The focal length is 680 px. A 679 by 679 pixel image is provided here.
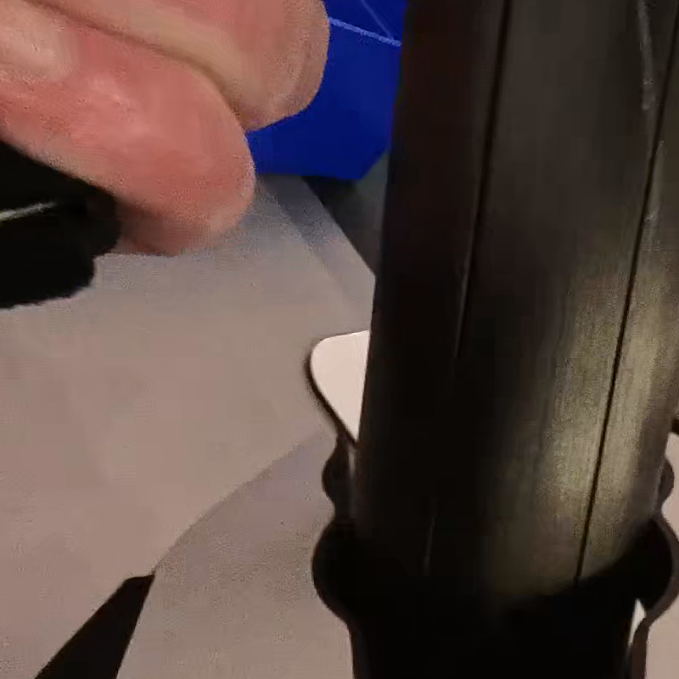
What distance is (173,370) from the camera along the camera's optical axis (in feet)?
1.013

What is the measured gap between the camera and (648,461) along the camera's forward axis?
0.274 feet

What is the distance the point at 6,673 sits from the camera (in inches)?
7.89

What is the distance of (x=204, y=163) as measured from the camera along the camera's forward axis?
0.095m

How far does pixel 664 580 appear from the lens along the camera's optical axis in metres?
0.085

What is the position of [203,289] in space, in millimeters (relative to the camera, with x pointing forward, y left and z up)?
(352, 58, 17)

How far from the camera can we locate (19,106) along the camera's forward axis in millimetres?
84

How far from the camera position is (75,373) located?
284 millimetres

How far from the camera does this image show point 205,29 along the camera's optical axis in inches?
3.54

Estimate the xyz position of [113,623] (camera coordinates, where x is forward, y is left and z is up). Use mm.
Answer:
(85, 27, -35)

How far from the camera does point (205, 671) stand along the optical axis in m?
0.075
